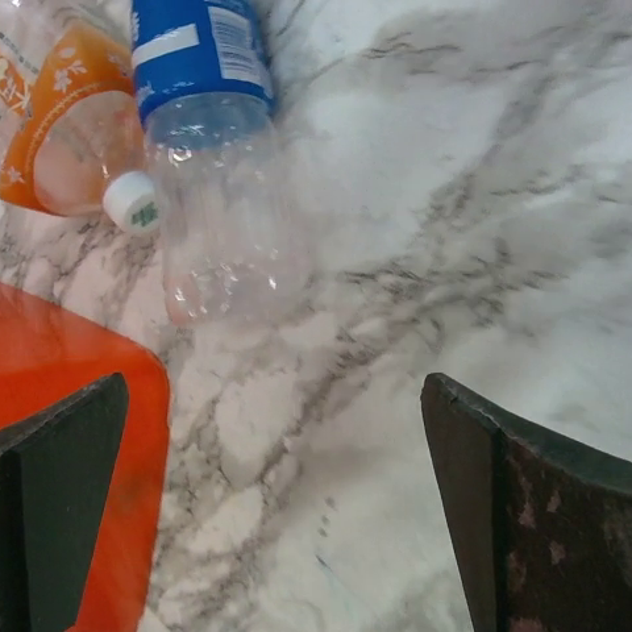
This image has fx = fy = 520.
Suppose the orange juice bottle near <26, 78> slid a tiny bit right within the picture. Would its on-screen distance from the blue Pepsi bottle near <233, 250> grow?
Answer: No.
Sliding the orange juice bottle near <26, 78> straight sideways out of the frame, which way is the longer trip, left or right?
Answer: Right.
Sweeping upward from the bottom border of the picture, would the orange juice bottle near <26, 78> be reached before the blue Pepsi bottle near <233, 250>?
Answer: No.
